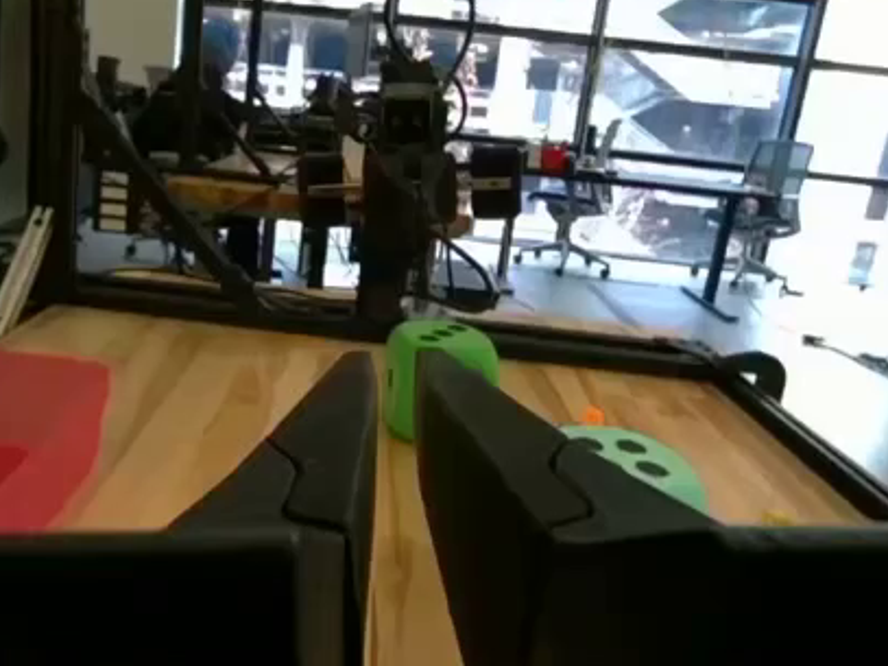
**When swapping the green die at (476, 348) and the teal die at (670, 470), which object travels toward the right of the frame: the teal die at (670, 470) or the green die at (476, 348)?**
The green die.

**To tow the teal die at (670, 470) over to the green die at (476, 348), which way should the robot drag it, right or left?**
Left.

